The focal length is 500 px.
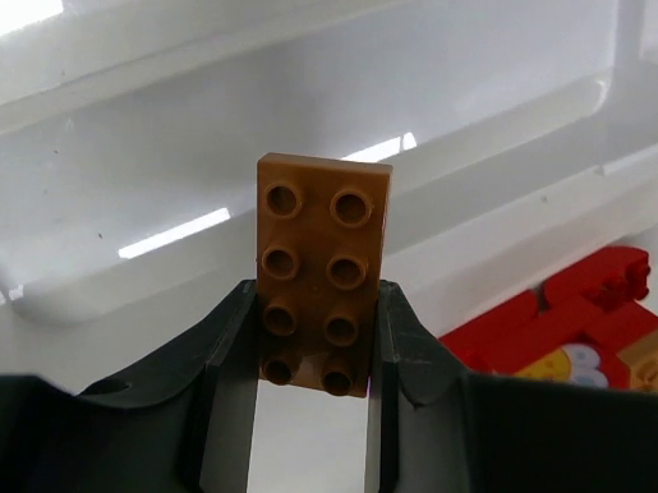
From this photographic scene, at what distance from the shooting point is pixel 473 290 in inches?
10.26

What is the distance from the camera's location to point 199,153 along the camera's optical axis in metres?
0.171

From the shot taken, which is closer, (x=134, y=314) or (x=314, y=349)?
(x=314, y=349)

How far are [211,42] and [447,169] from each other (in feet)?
0.359

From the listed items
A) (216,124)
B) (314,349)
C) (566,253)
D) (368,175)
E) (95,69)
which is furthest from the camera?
(566,253)

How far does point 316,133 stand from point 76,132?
0.262 feet

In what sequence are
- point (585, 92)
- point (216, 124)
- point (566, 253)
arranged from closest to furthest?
1. point (216, 124)
2. point (585, 92)
3. point (566, 253)

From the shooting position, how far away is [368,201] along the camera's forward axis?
0.379ft

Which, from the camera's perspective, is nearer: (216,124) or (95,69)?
(95,69)

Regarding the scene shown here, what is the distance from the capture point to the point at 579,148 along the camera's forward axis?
214 millimetres

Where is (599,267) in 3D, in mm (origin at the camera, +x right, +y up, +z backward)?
(148, -11, -273)

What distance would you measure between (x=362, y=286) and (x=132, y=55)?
9.9 centimetres

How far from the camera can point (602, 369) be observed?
0.227 metres

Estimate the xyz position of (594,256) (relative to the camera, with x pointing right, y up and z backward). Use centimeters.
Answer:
(14.9, -0.5, -28.0)

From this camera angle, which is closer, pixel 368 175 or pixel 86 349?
pixel 368 175

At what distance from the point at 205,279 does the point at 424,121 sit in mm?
106

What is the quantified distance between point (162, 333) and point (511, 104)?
0.567 ft

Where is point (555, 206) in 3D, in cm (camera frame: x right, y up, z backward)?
(11.4, 2.0, -25.3)

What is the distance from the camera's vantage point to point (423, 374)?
0.074m

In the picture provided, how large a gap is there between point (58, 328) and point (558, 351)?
0.713ft

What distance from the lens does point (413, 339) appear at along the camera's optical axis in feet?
0.337

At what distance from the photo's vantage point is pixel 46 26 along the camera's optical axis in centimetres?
13.8

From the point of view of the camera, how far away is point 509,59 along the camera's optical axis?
0.199 m
